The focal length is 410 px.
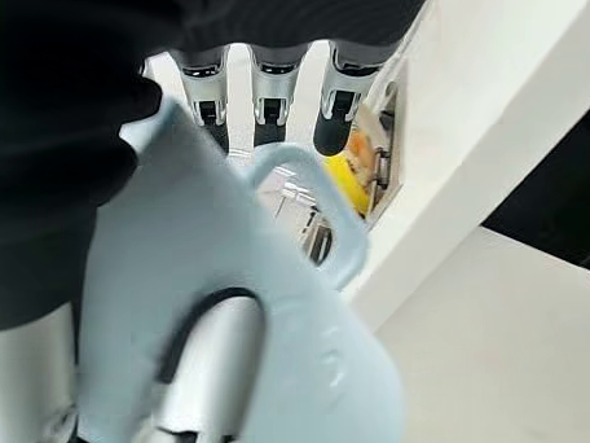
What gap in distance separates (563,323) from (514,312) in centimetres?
4.1

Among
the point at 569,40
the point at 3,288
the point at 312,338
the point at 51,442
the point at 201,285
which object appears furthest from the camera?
the point at 569,40

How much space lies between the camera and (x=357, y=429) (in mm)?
148

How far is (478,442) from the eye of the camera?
57.3 centimetres

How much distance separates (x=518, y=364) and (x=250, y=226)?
1.469ft

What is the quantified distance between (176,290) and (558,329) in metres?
0.428

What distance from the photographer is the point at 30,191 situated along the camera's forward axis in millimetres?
54

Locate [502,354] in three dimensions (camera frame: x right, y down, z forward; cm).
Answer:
(20.9, 13.6, 46.1)

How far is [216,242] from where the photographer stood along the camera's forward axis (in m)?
0.110

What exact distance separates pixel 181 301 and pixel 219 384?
2.4 centimetres

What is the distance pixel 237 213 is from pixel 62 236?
54 mm

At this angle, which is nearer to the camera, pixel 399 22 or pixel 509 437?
pixel 399 22

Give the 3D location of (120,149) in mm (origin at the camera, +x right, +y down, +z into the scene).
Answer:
(-29, -12, 65)

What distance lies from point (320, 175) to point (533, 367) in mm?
409

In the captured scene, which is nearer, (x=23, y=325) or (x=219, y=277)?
(x=23, y=325)

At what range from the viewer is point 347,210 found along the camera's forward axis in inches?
6.62

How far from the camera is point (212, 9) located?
0.064 meters

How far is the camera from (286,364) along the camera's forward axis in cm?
12.7

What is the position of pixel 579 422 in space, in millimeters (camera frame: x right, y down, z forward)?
(308, 221, 505)

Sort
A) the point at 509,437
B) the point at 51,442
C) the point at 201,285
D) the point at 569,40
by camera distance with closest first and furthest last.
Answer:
1. the point at 51,442
2. the point at 201,285
3. the point at 569,40
4. the point at 509,437

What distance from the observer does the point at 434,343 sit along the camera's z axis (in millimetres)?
472

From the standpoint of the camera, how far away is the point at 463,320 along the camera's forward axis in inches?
17.35

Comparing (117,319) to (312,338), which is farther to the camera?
(312,338)
